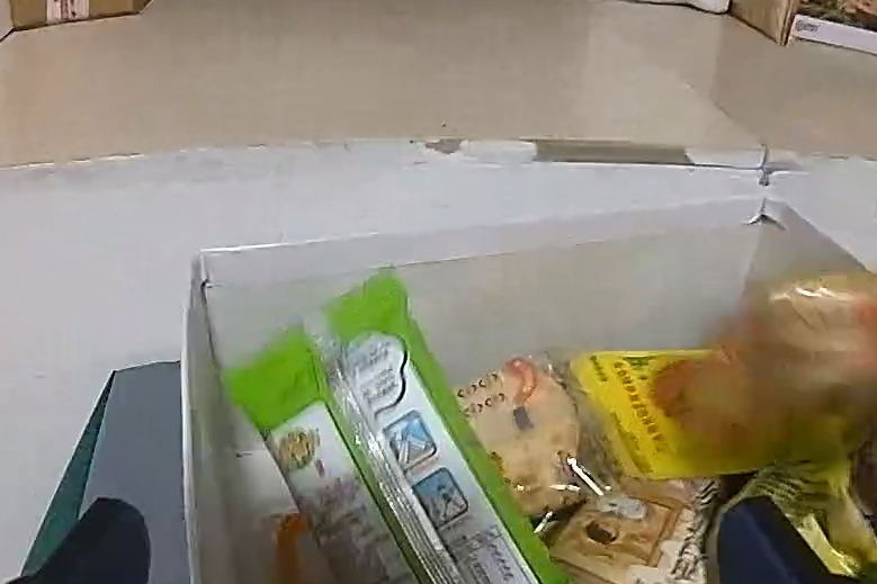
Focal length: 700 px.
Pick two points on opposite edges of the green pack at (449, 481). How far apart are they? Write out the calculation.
Real size ≈ 2.8 cm
Opposite edges: (419, 499), (491, 457)
Size in pixels = √((491 − 419)² + (499 − 457)²) = 83 px
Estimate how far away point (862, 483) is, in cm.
22.4
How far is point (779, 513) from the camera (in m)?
0.101
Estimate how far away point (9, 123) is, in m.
0.345
